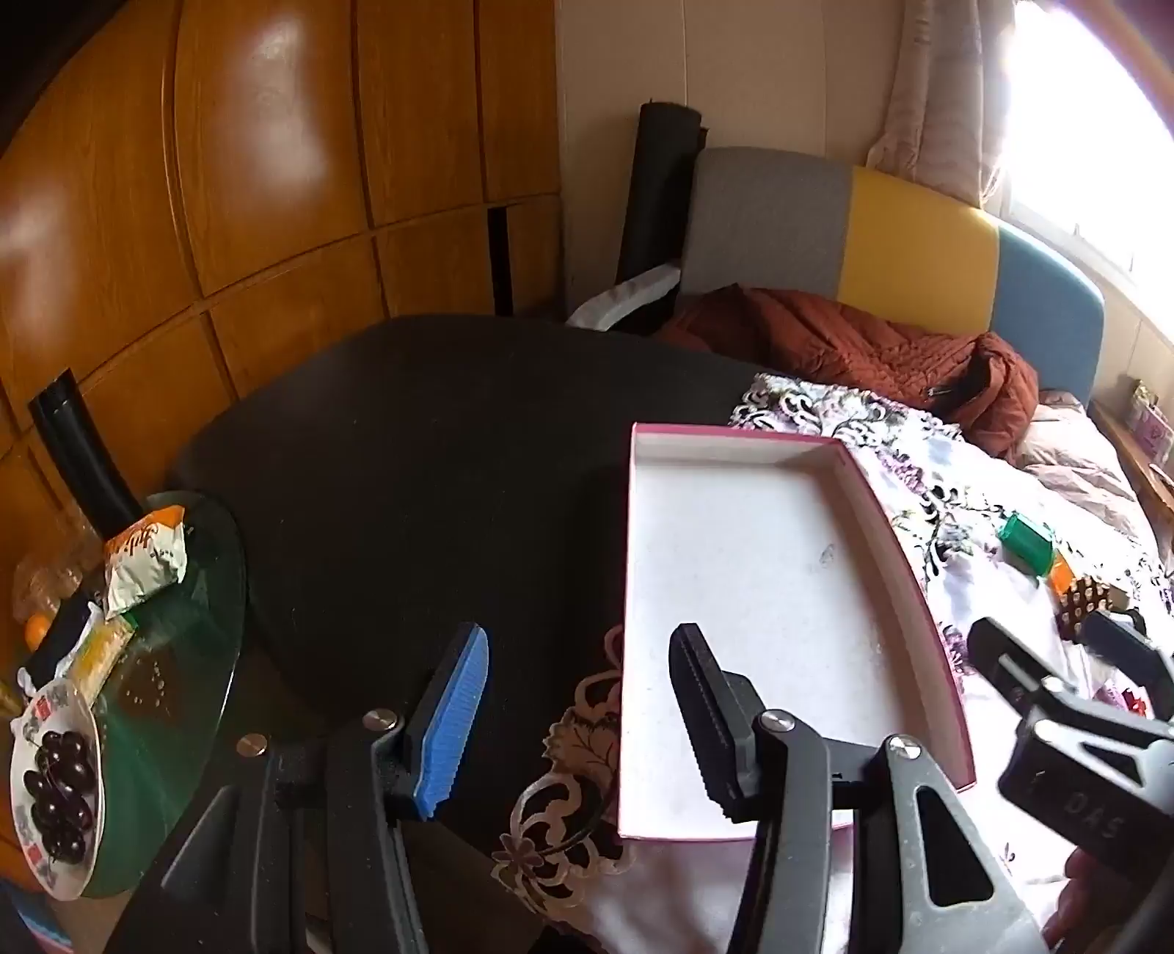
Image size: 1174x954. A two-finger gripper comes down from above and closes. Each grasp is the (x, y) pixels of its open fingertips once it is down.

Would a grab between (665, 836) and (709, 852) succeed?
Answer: No

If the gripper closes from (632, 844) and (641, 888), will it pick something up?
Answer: No

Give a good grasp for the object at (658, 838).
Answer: [[583, 792], [654, 760]]

